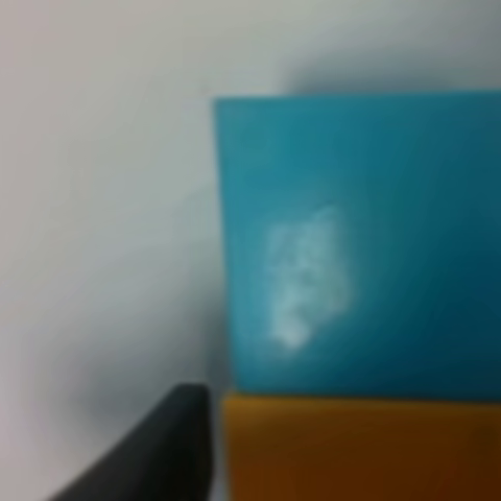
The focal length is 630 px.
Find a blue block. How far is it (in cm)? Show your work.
Pixel: (377, 211)
Opposite edges: (372, 95), (378, 395)
Apparent size = sqrt((378 - 372)^2 + (395 - 95)^2) = 300 px
Physical size: about 4.8 cm
Distance from the camera = focal length * physical size / apparent size = 630 * 4.8 / 300 = 10.1 cm
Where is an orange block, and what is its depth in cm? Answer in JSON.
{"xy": [296, 449], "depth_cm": 10.9}
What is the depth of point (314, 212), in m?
0.10
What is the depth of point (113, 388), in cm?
13.5
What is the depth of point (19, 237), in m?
0.13
